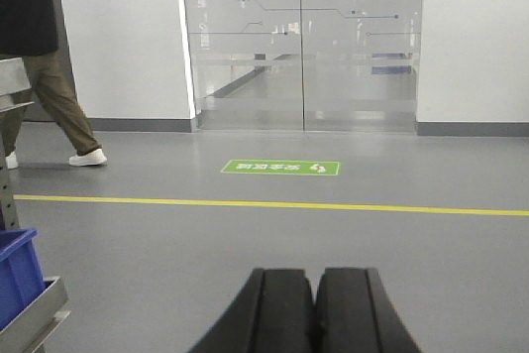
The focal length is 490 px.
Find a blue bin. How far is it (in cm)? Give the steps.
Pixel: (21, 272)
Opposite edges: (22, 229), (22, 309)
Size in pixels = 309 − 229 = 80 px
Real size ≈ 18.6 cm
Distance from the camera = focal length × real size ÷ size in pixels = 490 × 18.6 ÷ 80 = 113.9 cm
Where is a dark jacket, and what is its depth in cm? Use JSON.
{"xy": [27, 13], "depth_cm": 253.5}
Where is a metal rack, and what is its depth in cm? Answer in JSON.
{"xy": [23, 336], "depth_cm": 113.5}
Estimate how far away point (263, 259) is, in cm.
202.7
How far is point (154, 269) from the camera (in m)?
1.98
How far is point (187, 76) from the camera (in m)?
4.01
